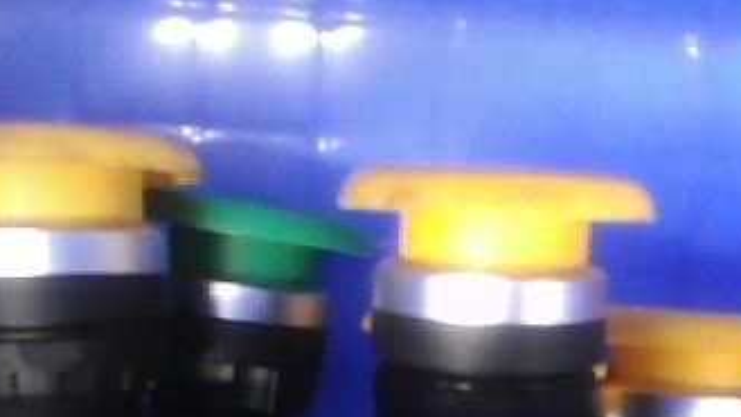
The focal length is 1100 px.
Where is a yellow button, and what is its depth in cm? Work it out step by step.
Pixel: (471, 219)
Opposite edges: (494, 271), (497, 169)
Span in pixels = sqrt((497 - 494)^2 + (271 - 169)^2) = 102 px
Actual span: about 1.2 cm
Distance = focal length * actual span / span in pixels = 1100 * 1.2 / 102 = 12.9 cm
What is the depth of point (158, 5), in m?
0.197
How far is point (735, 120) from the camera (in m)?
0.195
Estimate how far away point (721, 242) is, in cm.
19.4
